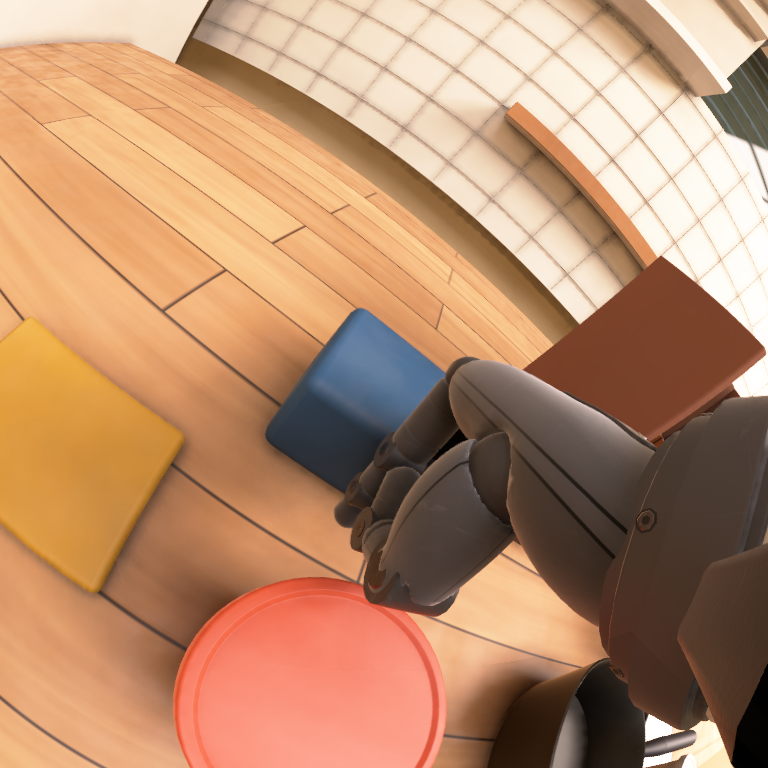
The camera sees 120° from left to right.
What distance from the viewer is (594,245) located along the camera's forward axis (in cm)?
101.7

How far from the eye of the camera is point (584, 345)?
32.7 centimetres

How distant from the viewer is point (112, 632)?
103 millimetres

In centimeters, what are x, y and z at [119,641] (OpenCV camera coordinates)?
(-11.7, 11.4, 10.3)

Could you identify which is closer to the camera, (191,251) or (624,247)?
(191,251)

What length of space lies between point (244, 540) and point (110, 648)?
93 millimetres

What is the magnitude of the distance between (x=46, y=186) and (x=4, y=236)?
0.267 ft

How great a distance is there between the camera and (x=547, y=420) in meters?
0.08

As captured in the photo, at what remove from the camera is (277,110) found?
1.11 metres

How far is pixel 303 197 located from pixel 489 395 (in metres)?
0.46

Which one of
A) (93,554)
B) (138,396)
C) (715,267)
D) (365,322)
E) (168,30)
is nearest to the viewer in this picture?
(93,554)

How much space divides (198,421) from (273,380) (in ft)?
0.22

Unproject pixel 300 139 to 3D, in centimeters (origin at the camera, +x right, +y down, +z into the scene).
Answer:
(-16.8, -49.2, 61.0)

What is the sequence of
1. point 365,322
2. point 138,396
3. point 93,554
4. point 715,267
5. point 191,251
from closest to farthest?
1. point 93,554
2. point 138,396
3. point 365,322
4. point 191,251
5. point 715,267

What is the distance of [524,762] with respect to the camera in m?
0.13

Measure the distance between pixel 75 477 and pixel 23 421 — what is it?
0.04m

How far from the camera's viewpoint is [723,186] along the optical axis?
0.72m

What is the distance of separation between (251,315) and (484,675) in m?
0.32

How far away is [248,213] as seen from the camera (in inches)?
13.70

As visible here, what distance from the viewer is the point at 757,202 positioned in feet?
2.24

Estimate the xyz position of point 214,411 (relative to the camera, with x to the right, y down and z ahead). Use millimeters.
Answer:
(-103, 17, 206)

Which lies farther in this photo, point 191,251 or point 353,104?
point 353,104

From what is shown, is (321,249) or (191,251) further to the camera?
(321,249)
